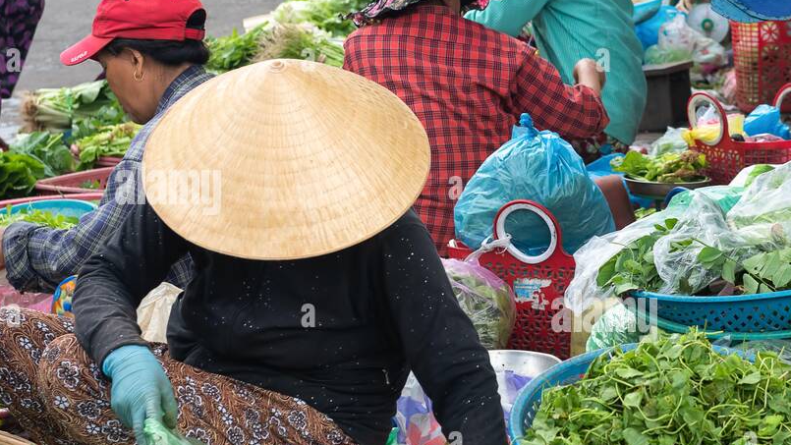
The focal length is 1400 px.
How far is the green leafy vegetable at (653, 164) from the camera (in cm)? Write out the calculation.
Edges: (612, 167), (706, 166)
True size ≈ 34.6 cm
Size in the image = √((706 - 612)² + (167 - 166)²) = 94 px
Depth = focal length · true size / size in the image = 1400 · 34.6 / 94 = 515.3 cm
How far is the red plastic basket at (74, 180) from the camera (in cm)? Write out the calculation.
Edges: (35, 189), (109, 176)
True size ≈ 30.0 cm
Size in the image = √((109 - 35)² + (189 - 176)²) = 75 px
Depth = focal length · true size / size in the image = 1400 · 30.0 / 75 = 560.0 cm
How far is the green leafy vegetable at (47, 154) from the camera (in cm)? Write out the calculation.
Edges: (11, 149), (71, 150)
True size ≈ 26.7 cm
Size in the image = √((71 - 11)² + (150 - 149)²) = 60 px
Depth = focal length · true size / size in the image = 1400 · 26.7 / 60 = 623.0 cm
